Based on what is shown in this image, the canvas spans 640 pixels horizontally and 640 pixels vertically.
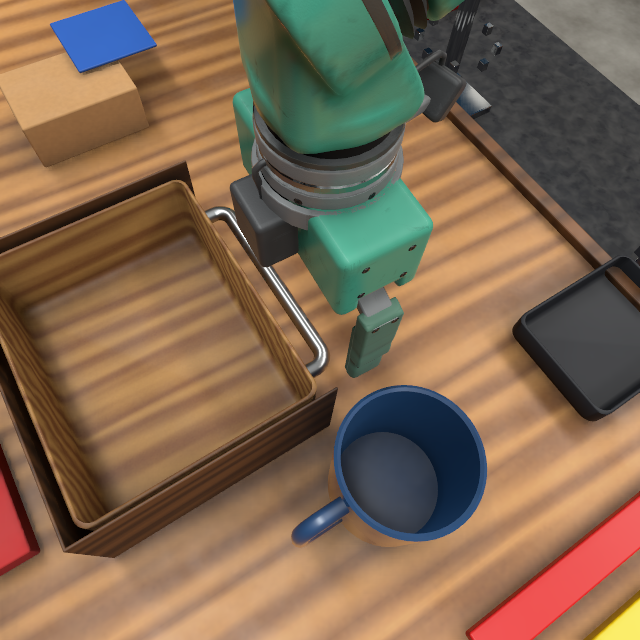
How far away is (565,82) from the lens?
2.10 m

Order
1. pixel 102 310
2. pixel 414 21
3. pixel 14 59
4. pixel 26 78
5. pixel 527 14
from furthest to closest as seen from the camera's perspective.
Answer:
pixel 527 14
pixel 14 59
pixel 26 78
pixel 102 310
pixel 414 21

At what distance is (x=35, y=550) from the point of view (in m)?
0.36

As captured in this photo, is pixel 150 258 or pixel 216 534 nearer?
pixel 216 534

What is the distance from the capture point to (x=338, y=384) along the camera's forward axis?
0.43m

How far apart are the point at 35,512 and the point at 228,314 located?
0.20 m

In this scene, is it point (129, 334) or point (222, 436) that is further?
point (129, 334)

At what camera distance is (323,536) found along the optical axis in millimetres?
381

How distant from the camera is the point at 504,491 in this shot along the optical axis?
401 mm

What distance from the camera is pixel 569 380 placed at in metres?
0.42

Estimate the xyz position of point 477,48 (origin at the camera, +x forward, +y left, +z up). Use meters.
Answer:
(2.166, -0.645, 1.112)

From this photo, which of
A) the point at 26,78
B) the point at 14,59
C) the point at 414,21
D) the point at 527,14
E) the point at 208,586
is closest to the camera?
the point at 414,21

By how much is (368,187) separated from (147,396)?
268 mm

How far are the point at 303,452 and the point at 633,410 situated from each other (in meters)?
0.27

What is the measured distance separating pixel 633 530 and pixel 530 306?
0.627 ft

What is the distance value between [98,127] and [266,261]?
13.78 inches

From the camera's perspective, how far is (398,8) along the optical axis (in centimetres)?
14.0

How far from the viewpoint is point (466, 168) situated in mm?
540

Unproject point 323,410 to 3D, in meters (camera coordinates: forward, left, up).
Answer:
(0.362, -0.002, -0.062)

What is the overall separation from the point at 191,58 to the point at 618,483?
0.59m

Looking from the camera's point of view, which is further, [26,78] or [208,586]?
[26,78]

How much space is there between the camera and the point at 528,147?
6.355ft

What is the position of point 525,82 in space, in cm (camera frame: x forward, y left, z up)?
(208.9, -81.2, 93.8)
